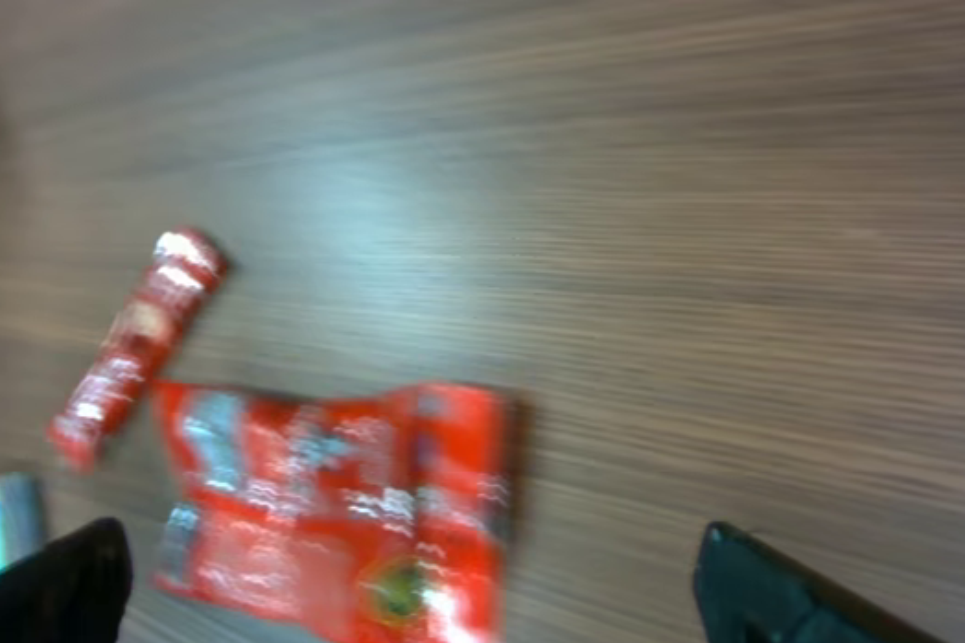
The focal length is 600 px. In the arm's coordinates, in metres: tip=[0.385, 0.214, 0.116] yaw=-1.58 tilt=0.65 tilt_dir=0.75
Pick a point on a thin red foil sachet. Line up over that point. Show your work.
Thin red foil sachet: pixel (186, 269)
Where the gripper would land: (581, 440)
Gap right in the picture ≈ -0.189 m
Gap up in the picture ≈ 0.068 m
Picture right, in the arm's axes = (cos(yaw), sin(yaw)) = (cos(-1.58), sin(-1.58)) = (-0.009, -1.000)
Picture up, in the arm's axes = (-sin(yaw), cos(yaw)) = (1.000, -0.009)
Move = gap right × picture right + gap up × picture up = -0.189 × (-0.009, -1.000) + 0.068 × (1.000, -0.009) = (0.070, 0.188) m
New position = tip + move = (0.385, 0.214) + (0.070, 0.188) = (0.455, 0.402) m
Distance to move = √(0.070² + 0.188²) = 0.201 m
Lined up already (within 0.02 m)? 0.201 ≥ 0.02, so no
